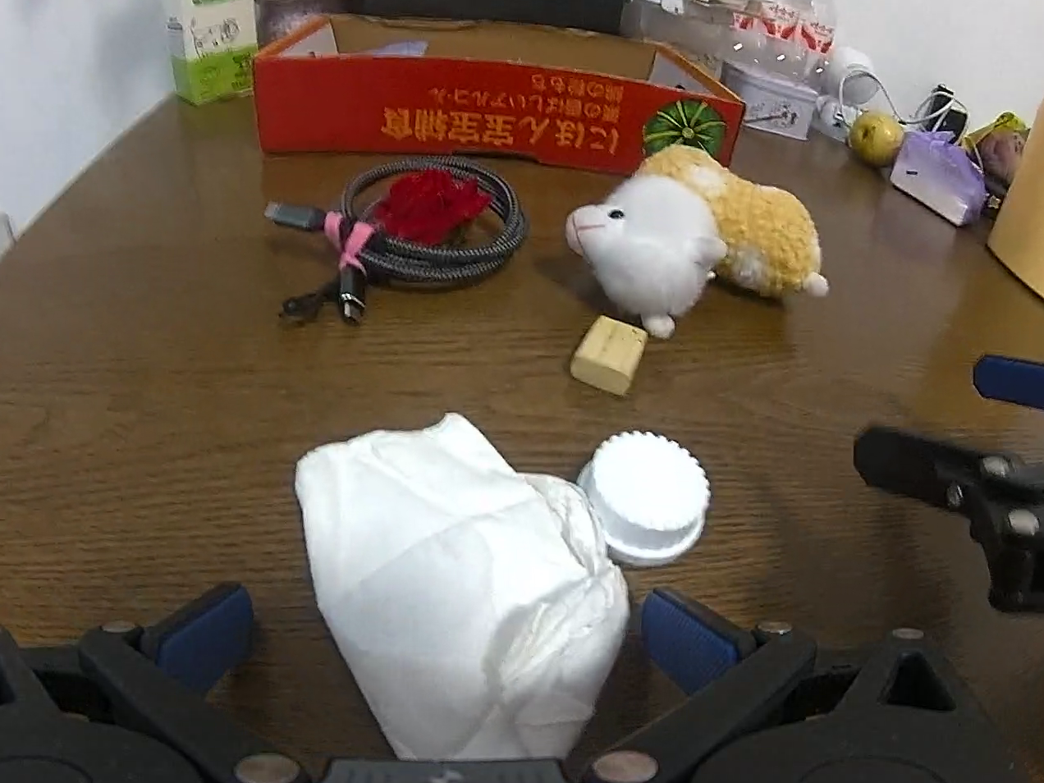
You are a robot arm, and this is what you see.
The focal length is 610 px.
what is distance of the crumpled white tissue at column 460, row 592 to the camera Roughly 0.133 metres.
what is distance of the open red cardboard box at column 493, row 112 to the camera Roughly 0.343 metres.
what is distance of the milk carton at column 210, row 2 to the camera Roughly 0.412 metres.
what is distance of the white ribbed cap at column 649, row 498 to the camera Roughly 0.164 metres.
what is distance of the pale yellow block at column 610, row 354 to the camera Roughly 0.213 metres.
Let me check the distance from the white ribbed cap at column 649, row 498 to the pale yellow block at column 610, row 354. I get 0.068 metres.
